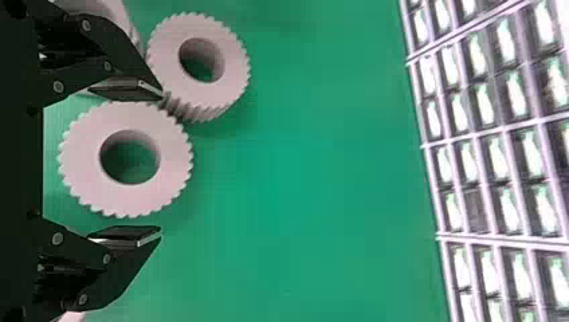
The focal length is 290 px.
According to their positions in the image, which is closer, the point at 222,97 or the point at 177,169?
the point at 177,169

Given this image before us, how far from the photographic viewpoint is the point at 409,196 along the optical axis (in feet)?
1.649

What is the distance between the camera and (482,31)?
1.426ft

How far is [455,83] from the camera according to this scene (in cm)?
47.4

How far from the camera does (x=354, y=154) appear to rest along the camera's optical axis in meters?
0.457

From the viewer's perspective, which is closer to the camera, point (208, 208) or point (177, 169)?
point (177, 169)

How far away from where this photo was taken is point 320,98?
44.1 cm

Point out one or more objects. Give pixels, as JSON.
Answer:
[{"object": "gray toothed ring", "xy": [175, 161]}]

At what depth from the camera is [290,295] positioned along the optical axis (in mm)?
369

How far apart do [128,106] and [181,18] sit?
0.378ft

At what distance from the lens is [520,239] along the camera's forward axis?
16.26 inches

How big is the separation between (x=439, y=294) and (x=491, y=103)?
1.080 feet

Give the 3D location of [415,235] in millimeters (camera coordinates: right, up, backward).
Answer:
(222, -123, -495)

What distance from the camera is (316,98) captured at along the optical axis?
1.433ft

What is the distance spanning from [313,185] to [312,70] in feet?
0.577

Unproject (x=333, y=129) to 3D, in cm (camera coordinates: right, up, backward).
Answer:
(7.3, 5.2, -44.4)

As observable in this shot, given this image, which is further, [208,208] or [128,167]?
[208,208]

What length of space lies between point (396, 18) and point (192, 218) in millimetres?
527
